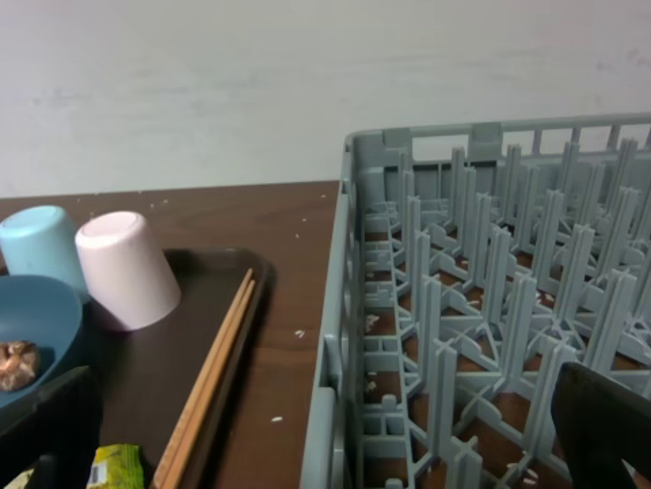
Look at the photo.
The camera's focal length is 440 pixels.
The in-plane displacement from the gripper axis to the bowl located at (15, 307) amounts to 26.7 cm to the left and 13.1 cm down.
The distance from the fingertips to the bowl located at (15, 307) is 38.1 cm.
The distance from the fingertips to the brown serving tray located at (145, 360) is 29.1 cm.
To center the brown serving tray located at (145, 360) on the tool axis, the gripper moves 14.5 cm to the left and 15.4 cm down.
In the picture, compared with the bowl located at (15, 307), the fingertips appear lower.
